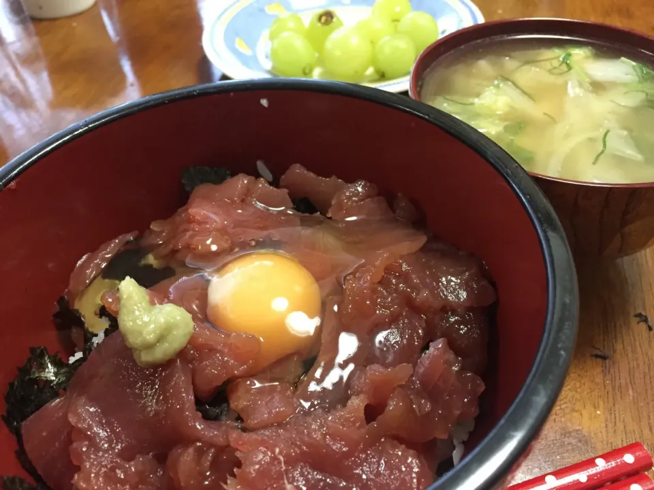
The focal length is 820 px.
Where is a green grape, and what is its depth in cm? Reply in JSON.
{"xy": [347, 54], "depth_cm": 37.4}
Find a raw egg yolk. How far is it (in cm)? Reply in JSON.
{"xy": [267, 303], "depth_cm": 26.0}
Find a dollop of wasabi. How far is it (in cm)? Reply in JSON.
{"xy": [151, 325], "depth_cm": 22.6}
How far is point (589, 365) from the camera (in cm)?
26.8
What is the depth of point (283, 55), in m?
0.382
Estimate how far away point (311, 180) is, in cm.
28.5
